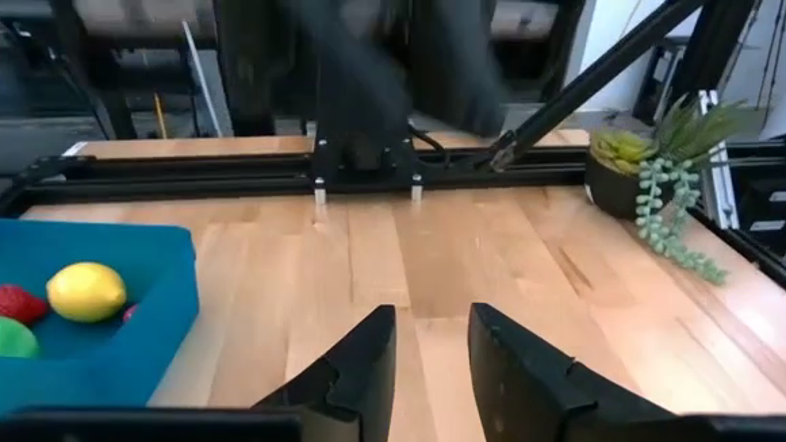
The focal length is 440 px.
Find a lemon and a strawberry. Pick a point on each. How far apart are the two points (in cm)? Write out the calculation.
Lemon: pixel (85, 288), depth ≈ 29.8 cm
Strawberry: pixel (10, 303), depth ≈ 30.1 cm
Gap in the image plane ≈ 5.6 cm
Depth gap = 30.1 - 29.8 = 0.3 cm
Distance = √(gap in the image plane² + depth gap²) = √(5.6² + 0.3²) = 5.6 cm
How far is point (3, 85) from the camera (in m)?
2.858
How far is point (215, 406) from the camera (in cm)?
27.1
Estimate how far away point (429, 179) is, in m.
0.494
